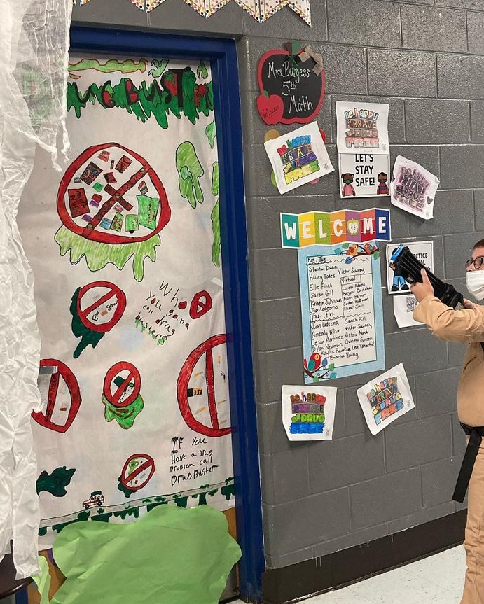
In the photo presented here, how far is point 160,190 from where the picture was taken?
2.95 meters

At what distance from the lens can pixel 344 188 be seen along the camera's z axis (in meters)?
3.19

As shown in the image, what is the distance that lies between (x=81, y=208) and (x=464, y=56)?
6.28 ft

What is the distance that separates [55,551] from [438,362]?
1799 millimetres

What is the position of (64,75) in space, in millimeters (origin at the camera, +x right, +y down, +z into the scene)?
(-479, -611, 2096)

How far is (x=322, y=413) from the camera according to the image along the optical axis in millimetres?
3199

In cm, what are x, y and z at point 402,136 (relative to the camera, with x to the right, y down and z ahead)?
(68, -70, 335)

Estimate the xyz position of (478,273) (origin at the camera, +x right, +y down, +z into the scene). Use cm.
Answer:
(81, -10, 273)

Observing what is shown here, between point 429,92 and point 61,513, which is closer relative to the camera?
point 61,513

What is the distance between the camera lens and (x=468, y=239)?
3.60 metres

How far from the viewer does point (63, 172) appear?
8.99ft

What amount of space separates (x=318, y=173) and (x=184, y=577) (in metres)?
1.63

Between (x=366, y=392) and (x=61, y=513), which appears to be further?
(x=366, y=392)

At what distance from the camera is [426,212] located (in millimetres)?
3441

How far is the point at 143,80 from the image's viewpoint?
2853 mm

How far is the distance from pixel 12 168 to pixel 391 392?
6.43 ft

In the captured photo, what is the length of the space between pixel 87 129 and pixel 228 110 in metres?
0.55

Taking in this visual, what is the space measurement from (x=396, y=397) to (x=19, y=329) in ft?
6.06

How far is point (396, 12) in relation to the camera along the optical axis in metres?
3.31

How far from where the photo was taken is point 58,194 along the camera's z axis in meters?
2.73
